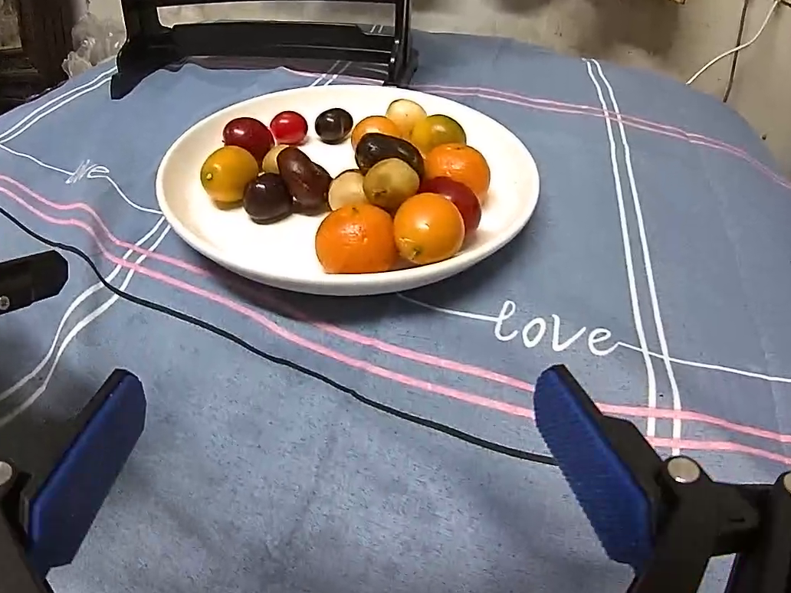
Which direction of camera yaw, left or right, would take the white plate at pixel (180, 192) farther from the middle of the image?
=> right
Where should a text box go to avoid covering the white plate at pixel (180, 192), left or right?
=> right
